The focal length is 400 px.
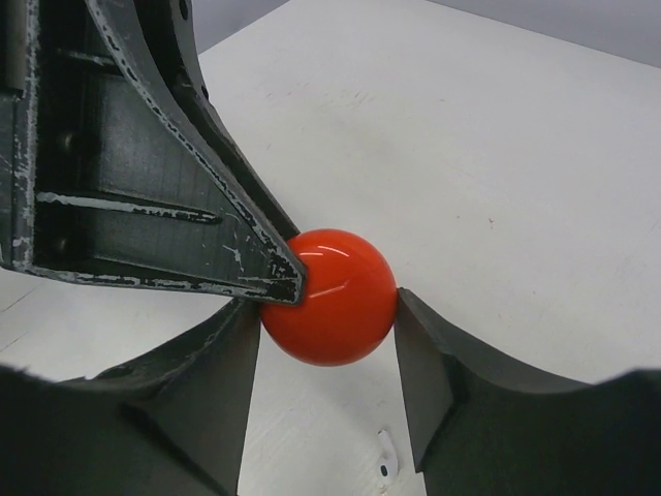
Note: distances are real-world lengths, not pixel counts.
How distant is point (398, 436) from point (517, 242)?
18.7 cm

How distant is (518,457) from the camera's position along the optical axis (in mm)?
58

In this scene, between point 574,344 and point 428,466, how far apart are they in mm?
237

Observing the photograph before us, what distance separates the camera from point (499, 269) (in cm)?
32.6

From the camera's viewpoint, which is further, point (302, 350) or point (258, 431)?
point (258, 431)

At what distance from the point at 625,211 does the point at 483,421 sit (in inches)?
14.27

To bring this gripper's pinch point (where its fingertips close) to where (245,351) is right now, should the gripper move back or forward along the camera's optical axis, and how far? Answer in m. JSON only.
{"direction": "back", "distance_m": 0.031}

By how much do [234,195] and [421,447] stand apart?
88 millimetres

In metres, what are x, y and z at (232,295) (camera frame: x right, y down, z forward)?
(-0.031, 0.014, 0.127)

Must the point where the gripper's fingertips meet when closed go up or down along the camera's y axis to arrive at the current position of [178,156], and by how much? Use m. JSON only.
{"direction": "up", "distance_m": 0.045}

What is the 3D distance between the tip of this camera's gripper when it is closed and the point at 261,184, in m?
0.049

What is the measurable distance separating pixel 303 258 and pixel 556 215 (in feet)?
0.978

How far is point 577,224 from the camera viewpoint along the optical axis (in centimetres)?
33.9

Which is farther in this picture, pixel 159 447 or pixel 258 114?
pixel 258 114

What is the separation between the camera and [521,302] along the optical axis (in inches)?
12.10

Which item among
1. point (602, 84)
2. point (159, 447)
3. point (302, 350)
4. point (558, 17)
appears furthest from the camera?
point (558, 17)

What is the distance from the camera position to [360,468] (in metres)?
0.259

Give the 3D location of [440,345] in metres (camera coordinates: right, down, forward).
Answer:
(0.025, 0.022, 0.092)

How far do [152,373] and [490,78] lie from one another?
0.501 metres

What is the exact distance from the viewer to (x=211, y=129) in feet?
0.454

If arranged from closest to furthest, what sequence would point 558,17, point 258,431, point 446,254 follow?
point 258,431 → point 446,254 → point 558,17

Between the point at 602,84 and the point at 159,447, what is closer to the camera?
the point at 159,447

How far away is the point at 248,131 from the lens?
468 mm

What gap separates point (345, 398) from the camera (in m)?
0.285

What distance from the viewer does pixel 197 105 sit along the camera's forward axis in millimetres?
139

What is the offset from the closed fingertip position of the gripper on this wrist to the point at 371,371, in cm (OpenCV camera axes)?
(3.0, 7.0, 14.4)

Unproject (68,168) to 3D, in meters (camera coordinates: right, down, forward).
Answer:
(-0.075, -0.023, 0.114)
